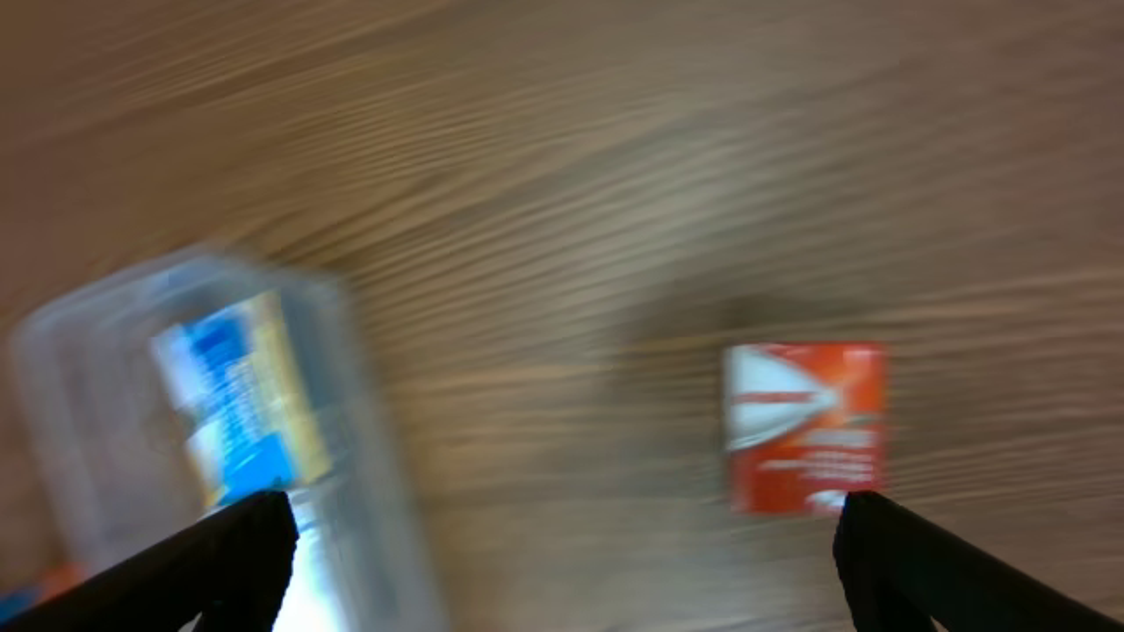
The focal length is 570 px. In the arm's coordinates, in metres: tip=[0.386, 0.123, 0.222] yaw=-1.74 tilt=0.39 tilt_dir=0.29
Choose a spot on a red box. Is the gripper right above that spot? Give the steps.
Red box: pixel (805, 402)
Spot straight below the gripper: (633, 342)
Error right in the image ≈ 0.080 m
Error up in the image ≈ -0.019 m
Image right, in the arm's axes = (cos(yaw), sin(yaw)) = (cos(-1.74), sin(-1.74)) = (-0.168, -0.986)
Image up, in the arm's axes = (-sin(yaw), cos(yaw)) = (0.986, -0.168)
Move = error right * image right + error up * image up = 0.080 * (-0.168, -0.986) + (-0.019) * (0.986, -0.168) = (-0.032, -0.076) m
Target = tip + move = (0.386, 0.123) + (-0.032, -0.076) = (0.354, 0.047) m
Distance to move = sqrt((-0.032)^2 + (-0.076)^2) = 0.082 m
Lined up (within 0.02 m)? 0.082 >= 0.02, so no
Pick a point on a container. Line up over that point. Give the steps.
Container: pixel (108, 432)
Spot straight below the gripper: (633, 342)
Error right in the image ≈ -0.360 m
Error up in the image ≈ -0.074 m
Image right, in the arm's axes = (cos(yaw), sin(yaw)) = (cos(-1.74), sin(-1.74)) = (-0.168, -0.986)
Image up, in the arm's axes = (-sin(yaw), cos(yaw)) = (0.986, -0.168)
Move = error right * image right + error up * image up = -0.360 * (-0.168, -0.986) + (-0.074) * (0.986, -0.168) = (-0.012, 0.367) m
Target = tip + move = (0.386, 0.123) + (-0.012, 0.367) = (0.374, 0.490) m
Distance to move = sqrt((-0.012)^2 + 0.367^2) = 0.367 m
Lined up already (within 0.02 m)? 0.367 >= 0.02, so no
